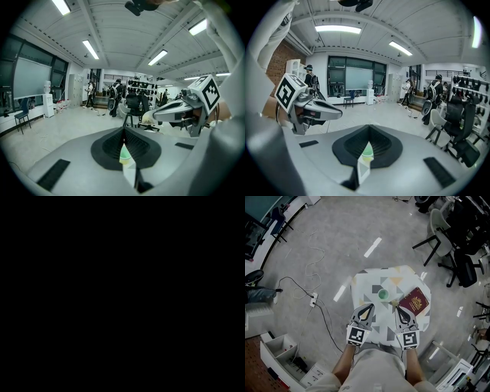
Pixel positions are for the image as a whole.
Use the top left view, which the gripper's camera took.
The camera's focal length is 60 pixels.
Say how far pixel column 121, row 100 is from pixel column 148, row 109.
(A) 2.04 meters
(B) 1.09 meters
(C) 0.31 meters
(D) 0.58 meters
B
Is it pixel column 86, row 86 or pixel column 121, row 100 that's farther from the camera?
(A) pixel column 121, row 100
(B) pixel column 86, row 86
B
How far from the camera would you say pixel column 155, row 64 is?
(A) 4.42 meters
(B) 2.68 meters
B
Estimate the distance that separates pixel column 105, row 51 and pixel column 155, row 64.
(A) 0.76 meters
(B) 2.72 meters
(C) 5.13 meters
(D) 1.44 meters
B
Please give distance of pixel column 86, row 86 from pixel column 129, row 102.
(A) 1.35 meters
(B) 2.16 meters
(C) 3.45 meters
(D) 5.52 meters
C
